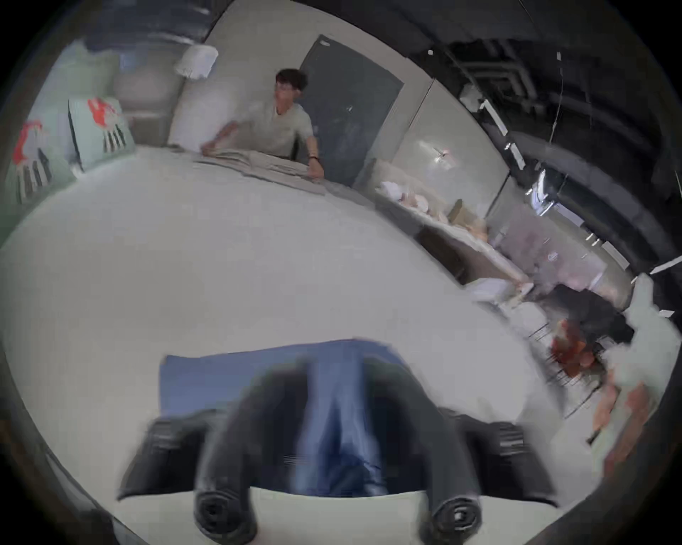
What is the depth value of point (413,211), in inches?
93.0 inches from the camera.
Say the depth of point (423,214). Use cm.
I'd say 259.8 centimeters.
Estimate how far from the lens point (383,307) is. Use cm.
About 36.9 centimeters.
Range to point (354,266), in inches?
Looks like 17.8 inches.
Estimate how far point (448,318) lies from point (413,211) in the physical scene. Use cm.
~221.0 centimeters
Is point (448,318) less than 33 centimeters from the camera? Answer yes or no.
No
